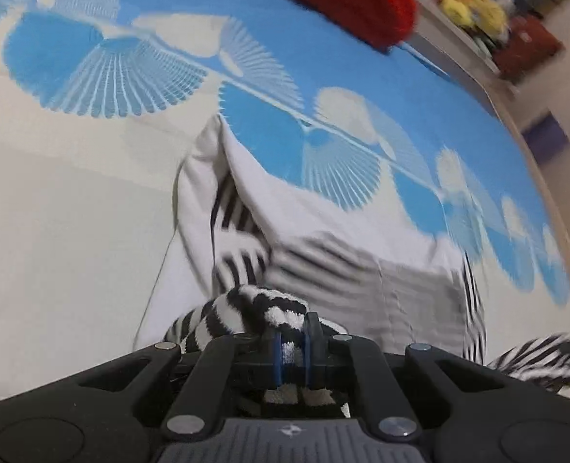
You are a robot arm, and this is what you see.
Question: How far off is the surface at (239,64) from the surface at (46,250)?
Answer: Approx. 37.9 cm.

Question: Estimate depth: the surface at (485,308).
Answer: Approx. 55.3 cm.

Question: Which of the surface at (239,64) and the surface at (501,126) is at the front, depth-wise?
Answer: The surface at (239,64).

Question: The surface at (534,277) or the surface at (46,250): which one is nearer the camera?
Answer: The surface at (46,250).

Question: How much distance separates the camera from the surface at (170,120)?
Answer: Approx. 36.8 cm.

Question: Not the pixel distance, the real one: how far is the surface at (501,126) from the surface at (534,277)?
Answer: Approx. 83.8 cm.

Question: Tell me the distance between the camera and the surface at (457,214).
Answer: Approx. 64.6 cm.

